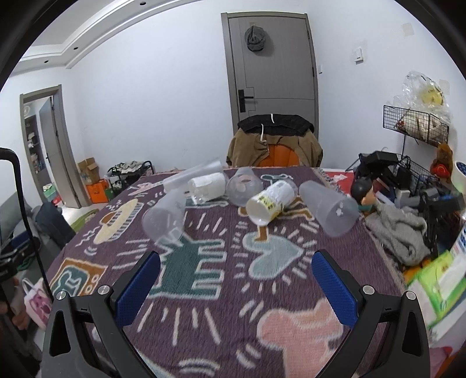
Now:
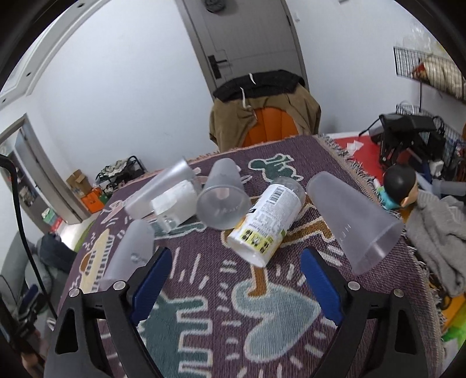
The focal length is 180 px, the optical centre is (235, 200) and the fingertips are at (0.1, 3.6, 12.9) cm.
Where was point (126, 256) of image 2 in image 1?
[167, 208]
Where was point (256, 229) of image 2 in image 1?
[267, 196]
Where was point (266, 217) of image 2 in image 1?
[273, 192]
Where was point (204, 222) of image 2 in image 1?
[227, 201]
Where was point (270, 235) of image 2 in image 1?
[274, 202]
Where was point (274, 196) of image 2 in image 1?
[279, 184]
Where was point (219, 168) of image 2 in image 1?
[242, 171]
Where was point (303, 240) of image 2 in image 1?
[293, 217]
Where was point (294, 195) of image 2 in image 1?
[291, 188]
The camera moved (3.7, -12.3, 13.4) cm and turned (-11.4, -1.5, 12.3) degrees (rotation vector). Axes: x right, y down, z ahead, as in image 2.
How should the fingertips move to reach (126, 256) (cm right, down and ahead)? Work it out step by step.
Match in image 1: (167, 208)
Lens distortion: too large to triangulate
Depth by eye ≈ 22.1 cm
Right of the camera ≈ -16.1 cm
Down from the camera ≈ 8.4 cm
Offset = (right, down, depth) − fingertips = (-16.1, 8.4, 22.1) − (0.1, 3.6, 12.9) = (-16.2, 4.8, 9.2) cm
Between the fingers? no
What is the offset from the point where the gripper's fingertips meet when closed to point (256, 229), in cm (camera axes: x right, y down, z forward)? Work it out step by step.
Match in image 1: (267, 196)
Lens distortion: small
Corrected for the turn = (267, 196) rotated by (11.4, 1.5, -12.3) degrees = (267, 152)
Disparity in y = 152 − 229 = -77 px
Pixels from centre = 152 − 200 = -48 px
Depth = (focal length × move down − pixels from centre × move ahead) ÷ disparity = (180 × (-12.3) − (-48) × 13.4) ÷ (-77) = (-2214 − (-643.2)) ÷ (-77) = -1570.8 ÷ (-77) = 20.4 cm
Right of the camera = (x − centre x) × depth ÷ focal length = (256 − 235) × 20.4 ÷ 180 = 2.4 cm
Down from the camera = (y − centre y) × depth ÷ focal length = (229 − 200) × 20.4 ÷ 180 = 3.3 cm
Offset = (right, down, depth) − fingertips = (2.4, 3.3, 20.4) − (0.1, 3.6, 12.9) = (2.3, -0.3, 7.5) cm
Between the fingers? no
